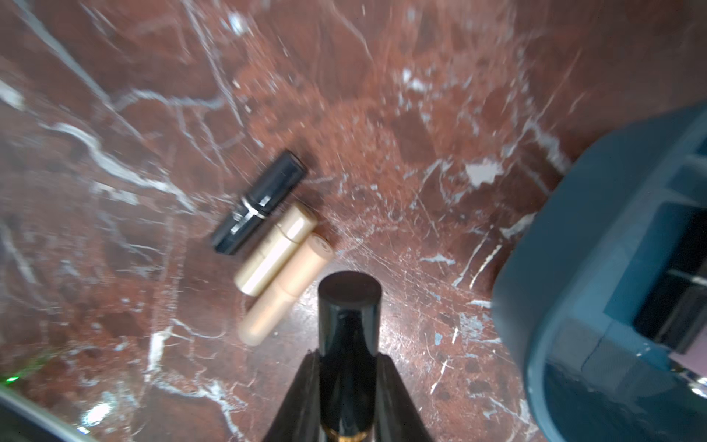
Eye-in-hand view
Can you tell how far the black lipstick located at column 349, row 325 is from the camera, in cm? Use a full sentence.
Seen from the camera, the black lipstick located at column 349, row 325 lies at a depth of 6.9 cm.
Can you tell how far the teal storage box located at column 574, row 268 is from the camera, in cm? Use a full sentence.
Seen from the camera, the teal storage box located at column 574, row 268 lies at a depth of 9.5 cm.
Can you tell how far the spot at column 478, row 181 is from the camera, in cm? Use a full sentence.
Seen from the camera, the spot at column 478, row 181 lies at a depth of 15.2 cm.
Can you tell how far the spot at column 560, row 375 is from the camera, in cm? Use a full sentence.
Seen from the camera, the spot at column 560, row 375 lies at a depth of 15.7 cm.
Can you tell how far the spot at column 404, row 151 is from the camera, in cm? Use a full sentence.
Seen from the camera, the spot at column 404, row 151 lies at a depth of 15.4 cm.
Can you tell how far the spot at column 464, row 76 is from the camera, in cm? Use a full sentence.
Seen from the camera, the spot at column 464, row 76 lies at a depth of 14.4 cm.
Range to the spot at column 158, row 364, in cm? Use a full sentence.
Relative to the camera, the spot at column 158, row 364 sits at a depth of 20.1 cm.
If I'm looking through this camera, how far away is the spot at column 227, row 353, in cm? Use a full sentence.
The spot at column 227, row 353 is at a depth of 19.3 cm.
